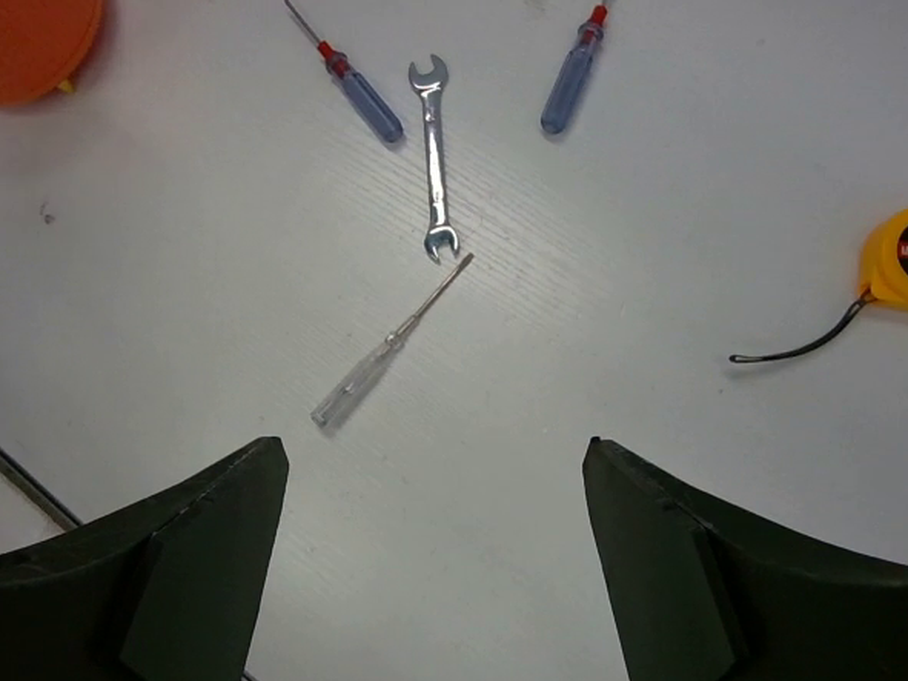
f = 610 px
[request] Give the along-axis distance from the fingertip plane to the wrench seen at [434, 162]. Measure in cm.
[reply] 25.7 centimetres.
[request] Is the gripper's aim off the wrench seen at [434, 162] by no more than 5 centimetres?
[reply] Nope.
[request] can u tell if the tape measure seen at [905, 262] is left or right of gripper
[reply] Right.
[request] How far does the hand have to reach forward to get level with the tape measure seen at [905, 262] (cm)?
[reply] 16.2 centimetres.
